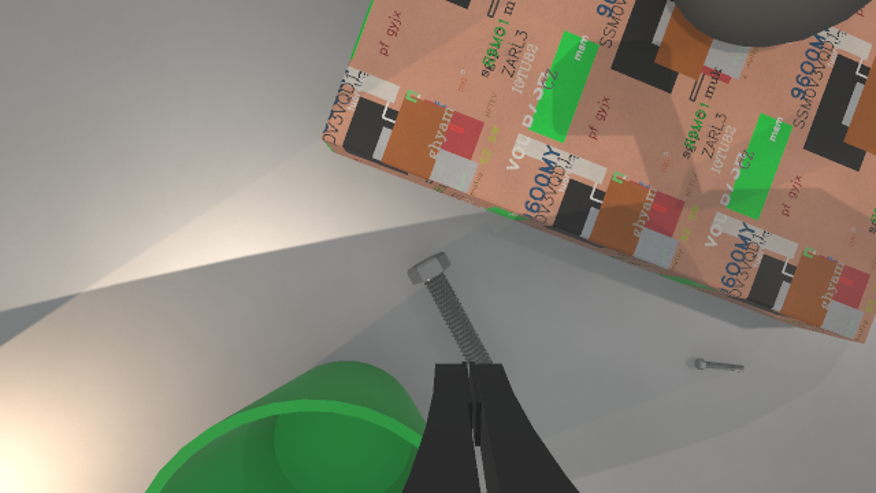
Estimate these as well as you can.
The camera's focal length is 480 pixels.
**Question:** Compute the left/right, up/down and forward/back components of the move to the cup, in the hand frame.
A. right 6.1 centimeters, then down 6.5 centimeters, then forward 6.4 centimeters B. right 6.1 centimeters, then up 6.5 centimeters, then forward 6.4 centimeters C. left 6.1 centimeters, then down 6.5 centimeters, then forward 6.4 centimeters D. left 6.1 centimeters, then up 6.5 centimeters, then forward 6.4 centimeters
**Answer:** C

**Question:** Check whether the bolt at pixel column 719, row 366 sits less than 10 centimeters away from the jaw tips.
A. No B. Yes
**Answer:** A

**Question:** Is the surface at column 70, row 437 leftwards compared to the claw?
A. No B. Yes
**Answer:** B

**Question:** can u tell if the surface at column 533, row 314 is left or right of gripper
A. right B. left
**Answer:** A

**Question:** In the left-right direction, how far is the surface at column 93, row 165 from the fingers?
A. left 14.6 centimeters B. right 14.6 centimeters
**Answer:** A

